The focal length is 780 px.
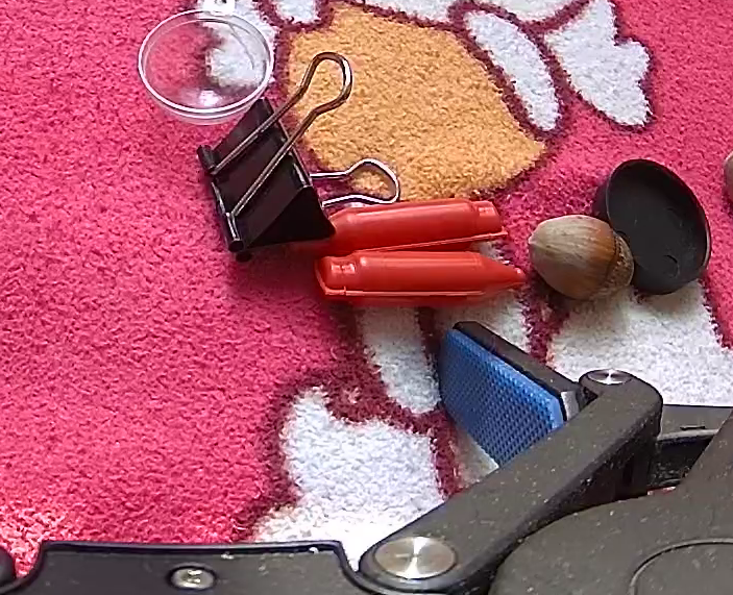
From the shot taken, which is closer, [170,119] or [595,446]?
[595,446]

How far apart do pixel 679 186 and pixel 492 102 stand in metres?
0.054

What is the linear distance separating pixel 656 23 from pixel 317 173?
13.1cm

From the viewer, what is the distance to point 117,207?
0.157m

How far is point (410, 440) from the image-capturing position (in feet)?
0.487

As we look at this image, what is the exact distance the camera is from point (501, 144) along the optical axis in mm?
186

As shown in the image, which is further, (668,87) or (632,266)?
(668,87)

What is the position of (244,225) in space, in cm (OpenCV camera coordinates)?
(-2.4, -1.4, 15.0)

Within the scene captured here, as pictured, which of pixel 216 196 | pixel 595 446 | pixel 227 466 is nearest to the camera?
pixel 595 446

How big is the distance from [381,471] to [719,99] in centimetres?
15.6

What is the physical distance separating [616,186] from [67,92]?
13.3 cm

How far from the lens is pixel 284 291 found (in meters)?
0.156

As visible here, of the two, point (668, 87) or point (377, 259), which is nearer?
point (377, 259)

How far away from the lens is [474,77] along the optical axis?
195 millimetres

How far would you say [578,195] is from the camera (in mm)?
185

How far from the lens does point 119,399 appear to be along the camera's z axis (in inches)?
5.52

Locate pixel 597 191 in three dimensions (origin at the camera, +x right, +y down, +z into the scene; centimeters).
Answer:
(5.6, -2.3, 18.0)

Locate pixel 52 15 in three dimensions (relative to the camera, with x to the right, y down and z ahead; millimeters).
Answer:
(-79, -71, 176)

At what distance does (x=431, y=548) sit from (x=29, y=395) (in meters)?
0.096

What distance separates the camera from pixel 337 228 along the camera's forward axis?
156mm

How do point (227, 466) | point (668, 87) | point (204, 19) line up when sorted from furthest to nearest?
point (668, 87) > point (204, 19) > point (227, 466)

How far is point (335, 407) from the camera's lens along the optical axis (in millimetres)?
147

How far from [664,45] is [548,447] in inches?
6.94
